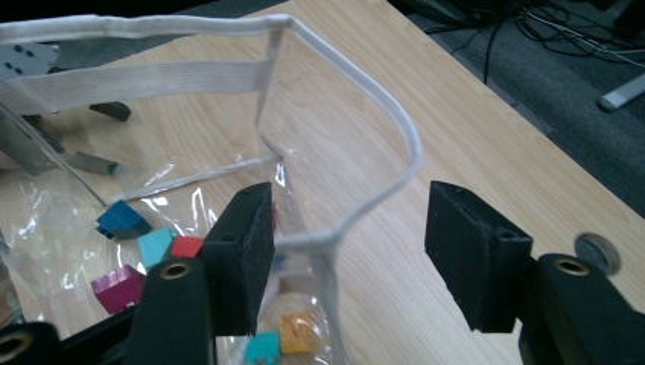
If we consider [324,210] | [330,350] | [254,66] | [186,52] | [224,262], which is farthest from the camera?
[186,52]

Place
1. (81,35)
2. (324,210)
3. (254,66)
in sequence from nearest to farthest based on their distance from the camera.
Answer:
(81,35) → (254,66) → (324,210)

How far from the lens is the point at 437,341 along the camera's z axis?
30.8 cm

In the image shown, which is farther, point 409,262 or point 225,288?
point 409,262

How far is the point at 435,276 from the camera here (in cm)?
33.7

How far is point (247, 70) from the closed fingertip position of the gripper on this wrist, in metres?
0.169

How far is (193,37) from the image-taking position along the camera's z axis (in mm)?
489

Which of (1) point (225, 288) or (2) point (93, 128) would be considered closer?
(1) point (225, 288)

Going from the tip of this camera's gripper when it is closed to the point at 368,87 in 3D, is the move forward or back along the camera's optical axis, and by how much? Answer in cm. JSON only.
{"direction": "forward", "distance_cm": 10.5}

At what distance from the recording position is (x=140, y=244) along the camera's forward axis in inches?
12.06

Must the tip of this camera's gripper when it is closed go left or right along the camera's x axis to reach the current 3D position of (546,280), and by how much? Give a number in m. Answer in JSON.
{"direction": "right", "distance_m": 0.034}

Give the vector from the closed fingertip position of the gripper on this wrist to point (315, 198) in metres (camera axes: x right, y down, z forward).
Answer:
(-0.016, 0.011, 0.260)

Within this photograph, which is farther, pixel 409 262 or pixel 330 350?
pixel 409 262

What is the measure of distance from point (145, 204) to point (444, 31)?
1576mm

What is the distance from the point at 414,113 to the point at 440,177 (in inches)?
3.89

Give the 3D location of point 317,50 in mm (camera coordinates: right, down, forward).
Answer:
(-3, -86, 217)

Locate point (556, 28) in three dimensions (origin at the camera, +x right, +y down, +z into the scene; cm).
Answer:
(112.6, -74.4, 157.9)

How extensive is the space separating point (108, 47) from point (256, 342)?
1345 mm

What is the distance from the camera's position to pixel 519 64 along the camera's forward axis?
145.2 cm

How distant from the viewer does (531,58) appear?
4.849ft

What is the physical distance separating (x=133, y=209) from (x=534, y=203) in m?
0.438

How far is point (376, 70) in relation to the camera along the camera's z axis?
47.4 cm

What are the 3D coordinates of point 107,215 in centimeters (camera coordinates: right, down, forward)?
(-20.4, 3.1, 31.2)

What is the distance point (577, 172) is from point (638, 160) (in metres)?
1.198

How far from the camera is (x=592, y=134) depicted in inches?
50.45

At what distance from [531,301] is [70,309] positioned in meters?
0.372

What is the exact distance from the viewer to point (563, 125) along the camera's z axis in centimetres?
129.6
